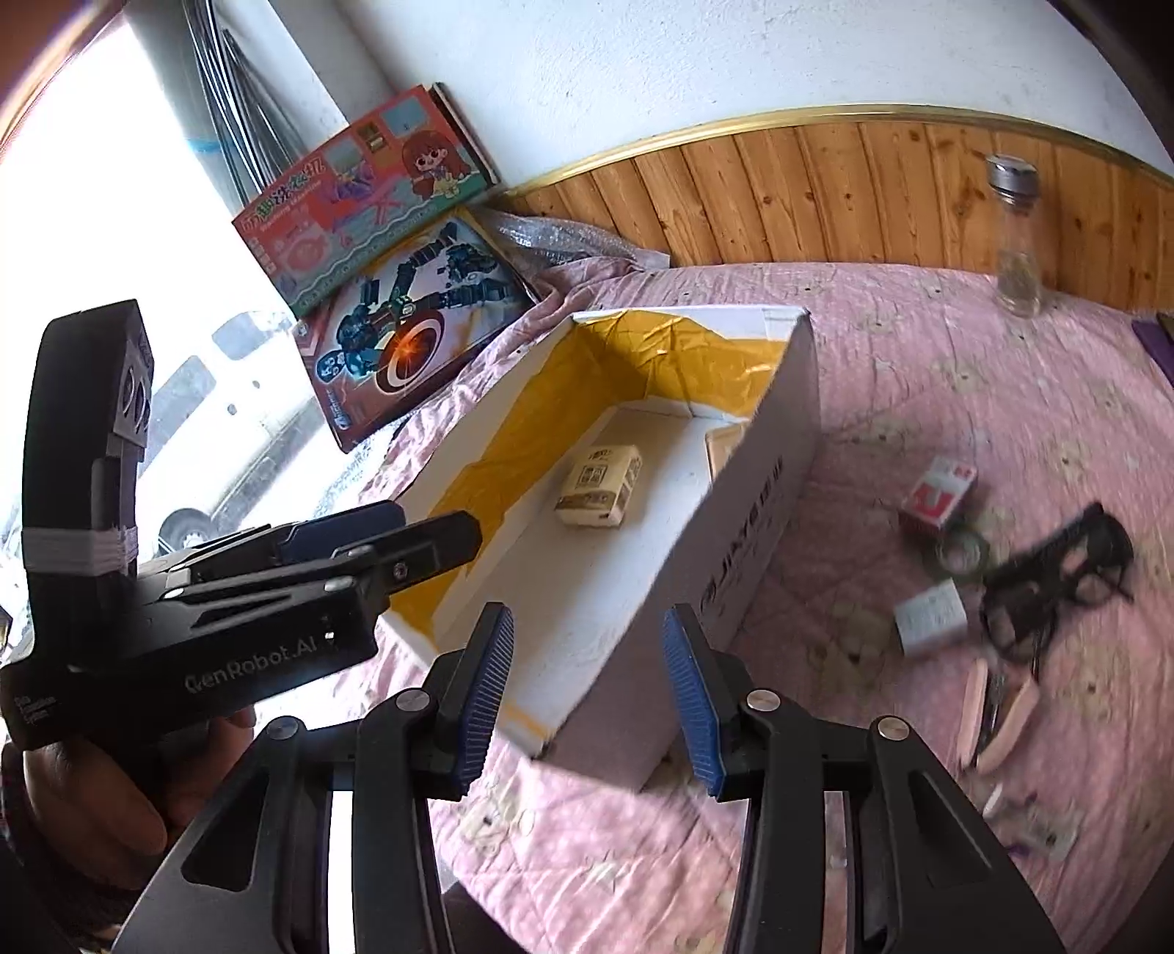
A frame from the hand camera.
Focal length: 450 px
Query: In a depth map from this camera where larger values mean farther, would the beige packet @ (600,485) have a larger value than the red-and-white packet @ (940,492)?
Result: yes
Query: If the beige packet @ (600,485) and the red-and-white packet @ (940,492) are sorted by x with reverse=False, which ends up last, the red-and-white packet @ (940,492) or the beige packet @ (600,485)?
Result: the red-and-white packet
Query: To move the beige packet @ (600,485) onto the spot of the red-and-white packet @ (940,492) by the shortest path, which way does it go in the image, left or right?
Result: right
